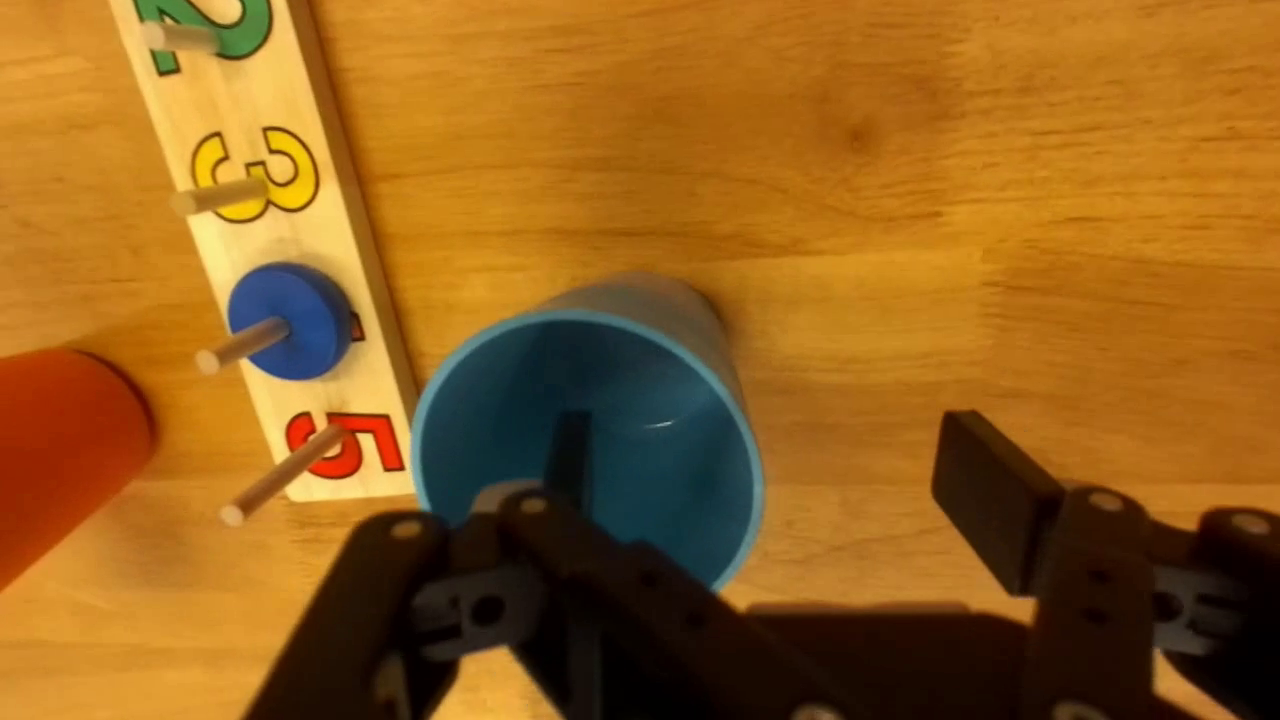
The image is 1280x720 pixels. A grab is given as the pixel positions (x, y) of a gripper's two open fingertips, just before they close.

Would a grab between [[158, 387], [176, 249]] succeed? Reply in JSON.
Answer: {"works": false, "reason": "misses"}

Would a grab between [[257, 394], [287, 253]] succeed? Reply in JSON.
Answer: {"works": true}

